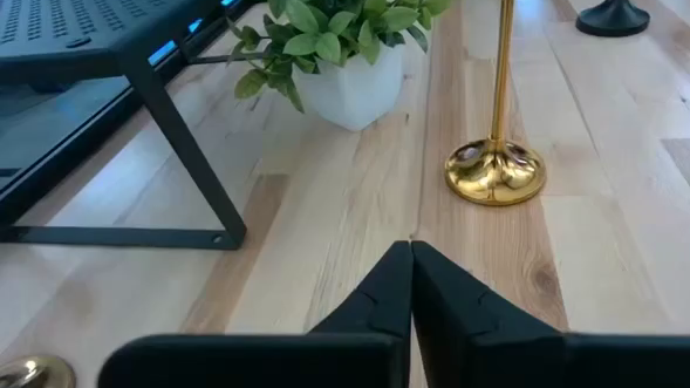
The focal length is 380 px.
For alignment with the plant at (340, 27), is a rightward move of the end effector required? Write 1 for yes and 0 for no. 0
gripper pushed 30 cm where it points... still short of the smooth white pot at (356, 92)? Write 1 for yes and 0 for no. 0
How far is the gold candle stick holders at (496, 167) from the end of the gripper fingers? That's about 16.5 cm.
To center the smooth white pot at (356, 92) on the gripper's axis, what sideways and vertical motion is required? Shift it 2.8 cm left and 2.9 cm up.
